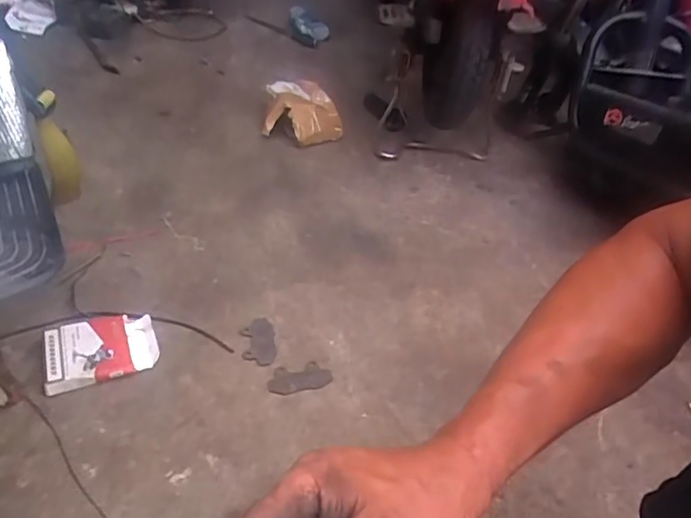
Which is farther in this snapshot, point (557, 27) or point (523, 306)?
point (557, 27)

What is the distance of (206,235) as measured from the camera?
33.31 inches

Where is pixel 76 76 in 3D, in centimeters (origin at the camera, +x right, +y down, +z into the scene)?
(-55.4, -37.6, 112.4)

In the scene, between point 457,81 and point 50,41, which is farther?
point 50,41

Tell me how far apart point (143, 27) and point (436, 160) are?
3.206 ft

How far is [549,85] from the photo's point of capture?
109.2cm

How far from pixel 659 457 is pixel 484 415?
44.2 centimetres

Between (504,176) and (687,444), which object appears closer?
(687,444)

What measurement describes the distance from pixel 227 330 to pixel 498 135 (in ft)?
2.186

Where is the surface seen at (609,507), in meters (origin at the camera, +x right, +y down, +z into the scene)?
(0.268, 0.252, 0.554)

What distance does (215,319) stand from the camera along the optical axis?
726 mm

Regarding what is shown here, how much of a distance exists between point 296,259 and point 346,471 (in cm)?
61.2

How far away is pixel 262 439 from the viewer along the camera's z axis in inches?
23.17

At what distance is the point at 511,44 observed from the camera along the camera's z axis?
873 millimetres

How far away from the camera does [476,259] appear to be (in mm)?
851

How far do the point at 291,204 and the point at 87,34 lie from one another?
949 millimetres

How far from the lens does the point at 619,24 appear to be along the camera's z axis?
32.52 inches

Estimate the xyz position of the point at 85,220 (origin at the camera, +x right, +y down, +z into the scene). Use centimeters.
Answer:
(-40.0, -5.9, 84.2)

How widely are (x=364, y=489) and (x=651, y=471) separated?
0.491 metres

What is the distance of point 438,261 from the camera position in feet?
2.798

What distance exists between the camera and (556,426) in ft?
0.974

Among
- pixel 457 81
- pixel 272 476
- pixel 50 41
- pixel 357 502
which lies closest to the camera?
pixel 357 502

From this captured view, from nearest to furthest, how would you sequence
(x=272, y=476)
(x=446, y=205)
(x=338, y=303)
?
(x=272, y=476) < (x=338, y=303) < (x=446, y=205)
